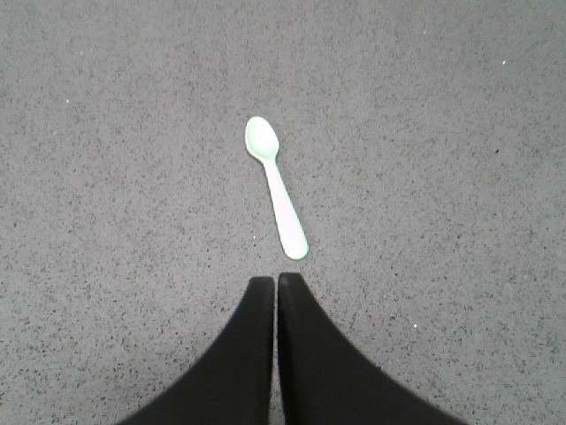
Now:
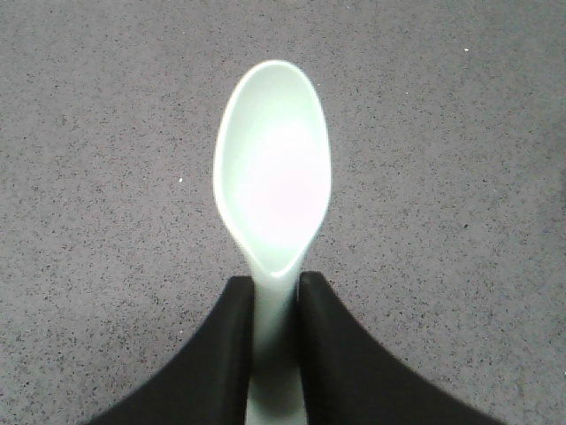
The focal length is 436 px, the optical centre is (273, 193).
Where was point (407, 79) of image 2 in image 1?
[423, 20]
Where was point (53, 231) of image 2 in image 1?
[75, 171]
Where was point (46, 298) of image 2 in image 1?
[71, 233]
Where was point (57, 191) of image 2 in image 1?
[77, 135]
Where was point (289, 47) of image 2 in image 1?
out of view
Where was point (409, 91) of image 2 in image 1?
[427, 31]
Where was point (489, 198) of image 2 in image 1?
[518, 125]
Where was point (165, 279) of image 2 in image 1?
[191, 211]
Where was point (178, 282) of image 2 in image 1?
[203, 214]
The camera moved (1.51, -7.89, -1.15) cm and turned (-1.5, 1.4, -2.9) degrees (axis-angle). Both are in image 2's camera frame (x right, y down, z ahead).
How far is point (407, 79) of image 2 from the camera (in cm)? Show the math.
In image 1: (423, 20)
Lens distortion: small
Without the rotation = (423, 20) rotated by (1.5, -1.4, 2.9) degrees = (422, 16)
Disparity in y = 16 − 79 = -63 px
Pixels from centre = 16 − 193 = -177 px
Depth = (focal length × move down − pixels from centre × move ahead) / disparity = (436 × (-7.89) − (-177) × (-1.15)) / (-63) = (-3440.04 − 203.55) / (-63) = -3643.59 / (-63) = 57.8 cm
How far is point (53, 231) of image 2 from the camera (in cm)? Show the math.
In image 1: (75, 171)
Lens distortion: small
Without the rotation = (75, 171) rotated by (1.5, -1.4, 2.9) degrees = (63, 149)
Disparity in y = 149 − 231 = -82 px
Pixels from centre = 149 − 193 = -44 px
Depth = (focal length × move down − pixels from centre × move ahead) / disparity = (436 × (-7.89) − (-44) × (-1.15)) / (-82) = (-3440.04 − 50.6) / (-82) = -3490.64 / (-82) = 42.6 cm
